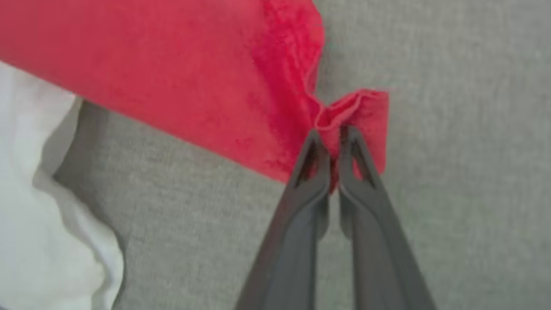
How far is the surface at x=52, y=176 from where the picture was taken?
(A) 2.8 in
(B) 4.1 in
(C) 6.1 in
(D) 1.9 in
(C)
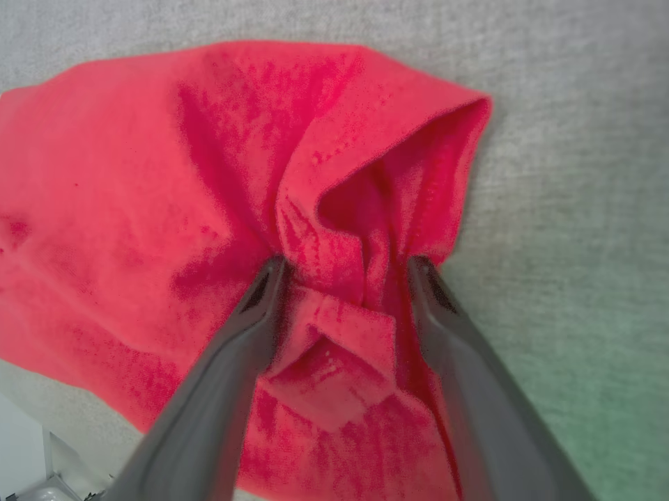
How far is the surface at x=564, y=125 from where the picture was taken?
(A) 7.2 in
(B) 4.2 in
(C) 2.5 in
(C)
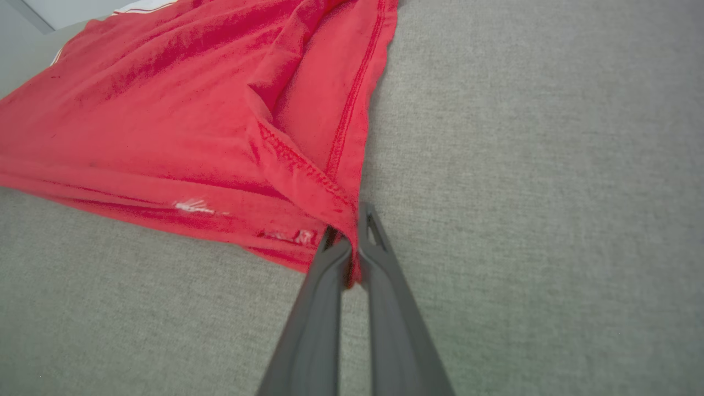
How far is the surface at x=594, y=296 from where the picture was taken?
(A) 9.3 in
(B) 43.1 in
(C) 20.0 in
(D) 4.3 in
(D)
